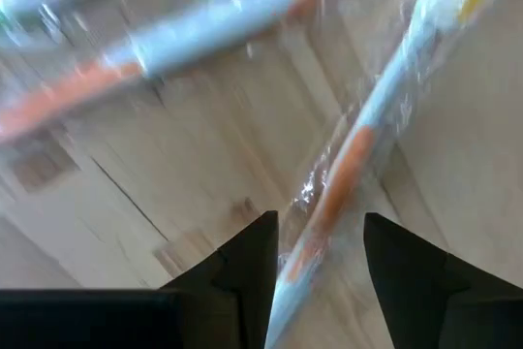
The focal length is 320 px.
Measured in the wrist cam image, the orange-and-white wrapped brush seen at (x=340, y=184)'s vertical distance from the end effector's aim line is 13 mm up.
The approach-axis offset between the TCP and the orange-and-white wrapped brush seen at (x=340, y=184) is 13 mm.
